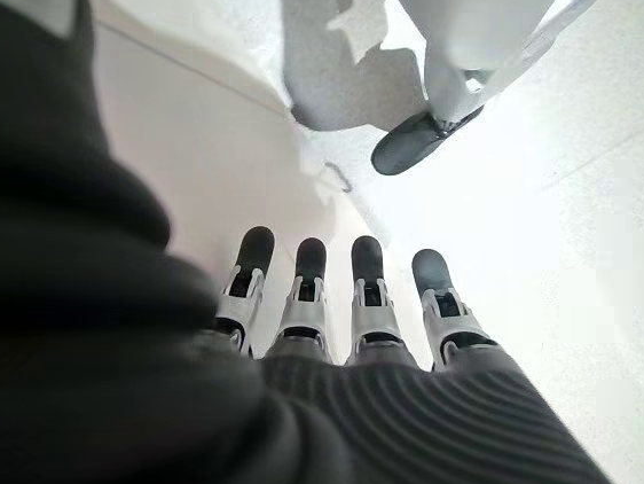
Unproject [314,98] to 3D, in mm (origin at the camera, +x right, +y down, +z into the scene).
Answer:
(-12, -222, 534)

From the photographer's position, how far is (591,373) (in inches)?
21.15

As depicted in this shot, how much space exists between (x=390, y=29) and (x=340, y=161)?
194 mm

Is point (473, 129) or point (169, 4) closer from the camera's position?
point (169, 4)

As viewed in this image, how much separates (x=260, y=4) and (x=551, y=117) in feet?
1.49

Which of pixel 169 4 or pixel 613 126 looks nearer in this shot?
pixel 169 4

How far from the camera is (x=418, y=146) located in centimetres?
49.0

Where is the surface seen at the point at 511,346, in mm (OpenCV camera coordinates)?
(305, 169, 552)

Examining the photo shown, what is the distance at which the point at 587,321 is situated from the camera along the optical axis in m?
0.53

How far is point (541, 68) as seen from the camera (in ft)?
1.56

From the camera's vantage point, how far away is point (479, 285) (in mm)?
544

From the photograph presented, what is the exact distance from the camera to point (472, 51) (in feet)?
0.75

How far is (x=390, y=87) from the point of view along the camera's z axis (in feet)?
1.68

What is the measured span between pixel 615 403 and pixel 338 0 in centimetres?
75.0

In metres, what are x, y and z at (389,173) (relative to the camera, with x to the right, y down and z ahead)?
(0.100, -0.102, 0.518)

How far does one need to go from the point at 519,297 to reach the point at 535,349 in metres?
0.09

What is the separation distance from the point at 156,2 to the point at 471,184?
447 mm

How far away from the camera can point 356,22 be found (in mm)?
509

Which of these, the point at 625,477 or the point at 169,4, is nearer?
the point at 169,4

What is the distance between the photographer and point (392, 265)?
56.0 cm

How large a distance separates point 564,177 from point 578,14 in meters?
0.31
